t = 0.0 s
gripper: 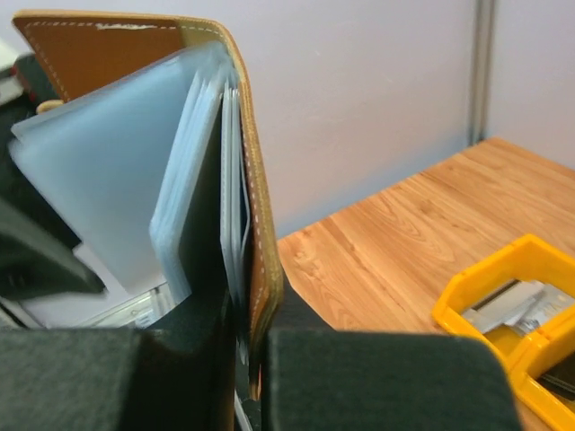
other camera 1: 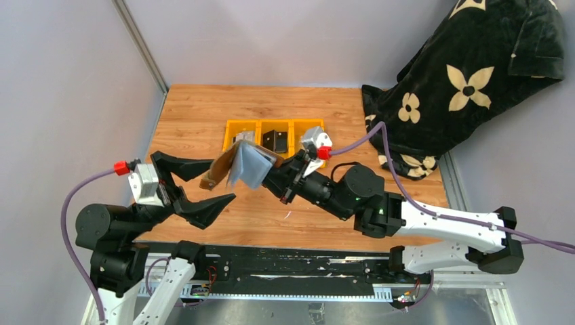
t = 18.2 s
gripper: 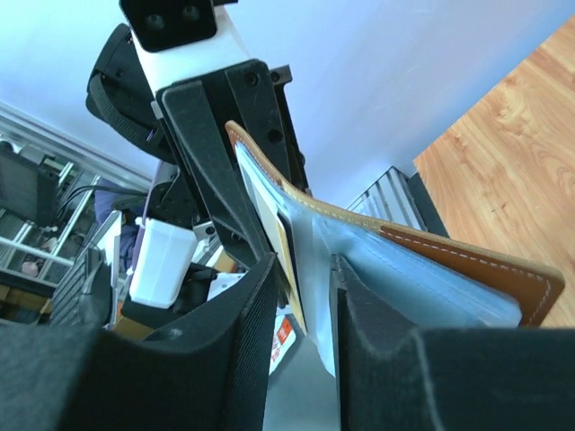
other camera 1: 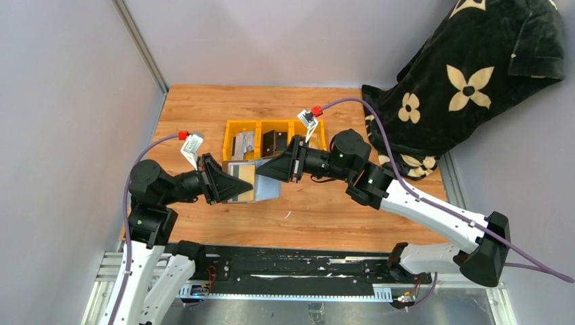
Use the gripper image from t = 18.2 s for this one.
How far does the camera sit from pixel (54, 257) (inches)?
155.0 inches

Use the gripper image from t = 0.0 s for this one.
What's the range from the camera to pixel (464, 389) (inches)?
1.2 inches

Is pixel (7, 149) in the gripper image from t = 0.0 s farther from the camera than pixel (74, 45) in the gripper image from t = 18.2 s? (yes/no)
No

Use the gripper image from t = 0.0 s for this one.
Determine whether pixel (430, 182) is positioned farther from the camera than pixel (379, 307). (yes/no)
Yes

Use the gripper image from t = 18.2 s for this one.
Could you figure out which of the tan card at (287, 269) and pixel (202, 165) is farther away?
Pixel (202, 165)

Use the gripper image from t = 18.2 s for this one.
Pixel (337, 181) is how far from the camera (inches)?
30.3 inches

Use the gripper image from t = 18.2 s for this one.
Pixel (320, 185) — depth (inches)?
30.4 inches

